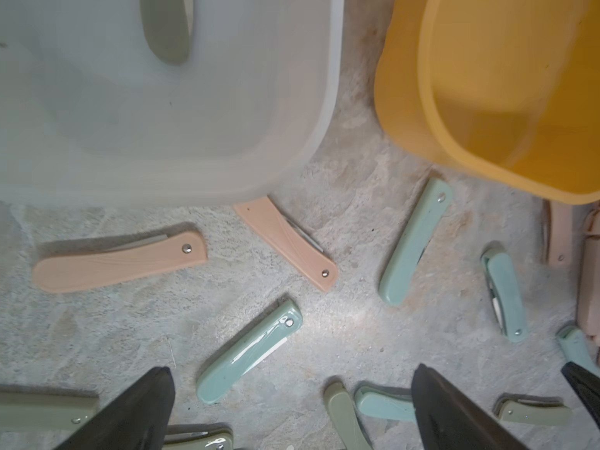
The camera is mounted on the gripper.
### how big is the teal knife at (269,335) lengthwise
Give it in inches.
about 3.7 inches

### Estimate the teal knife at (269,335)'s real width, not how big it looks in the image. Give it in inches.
about 0.9 inches

